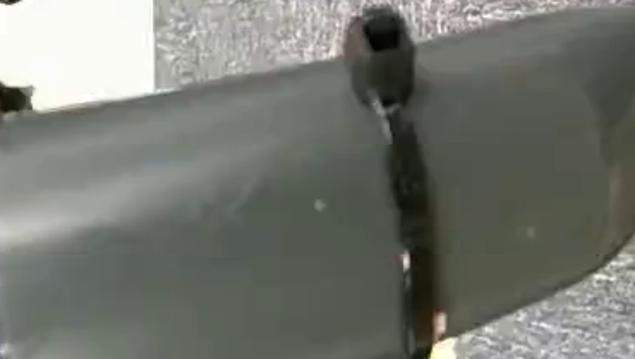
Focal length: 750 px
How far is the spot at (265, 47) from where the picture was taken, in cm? 101.6
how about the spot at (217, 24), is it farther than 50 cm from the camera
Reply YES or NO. YES
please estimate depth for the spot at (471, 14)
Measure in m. 0.749
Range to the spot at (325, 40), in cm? 92.4
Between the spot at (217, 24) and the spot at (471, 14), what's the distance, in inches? 18.3
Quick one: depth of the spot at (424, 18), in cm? 79.9
